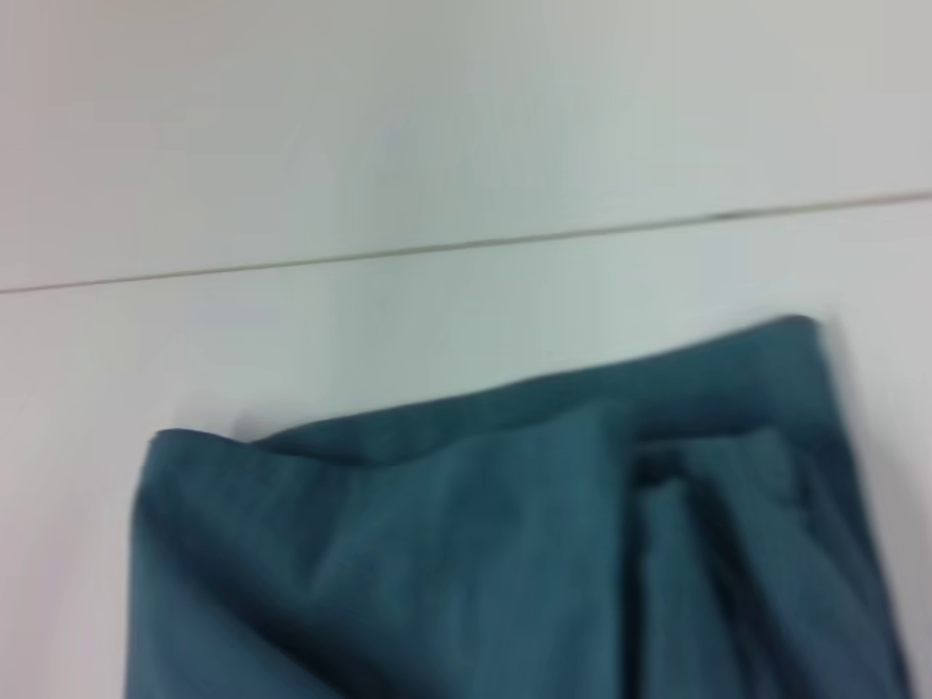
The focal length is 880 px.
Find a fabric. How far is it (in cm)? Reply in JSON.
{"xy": [642, 527], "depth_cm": 27.3}
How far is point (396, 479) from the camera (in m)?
0.343
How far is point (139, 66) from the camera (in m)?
0.569
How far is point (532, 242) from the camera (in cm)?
37.7
